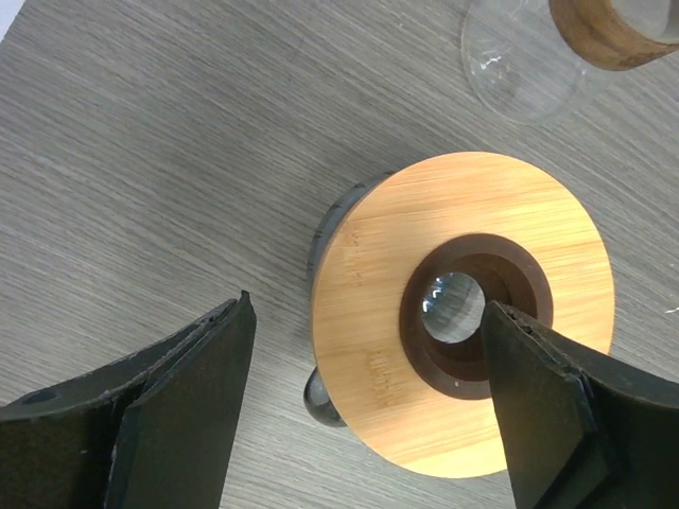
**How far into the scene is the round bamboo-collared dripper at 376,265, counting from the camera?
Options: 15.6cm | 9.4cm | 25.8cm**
15.6cm

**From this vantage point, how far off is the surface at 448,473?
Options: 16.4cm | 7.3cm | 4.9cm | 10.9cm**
16.4cm

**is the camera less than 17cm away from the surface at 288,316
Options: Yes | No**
No

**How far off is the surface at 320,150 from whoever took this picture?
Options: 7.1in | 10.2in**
10.2in

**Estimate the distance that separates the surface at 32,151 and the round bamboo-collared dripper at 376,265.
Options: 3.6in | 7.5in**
7.5in

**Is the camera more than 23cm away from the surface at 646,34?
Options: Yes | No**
No

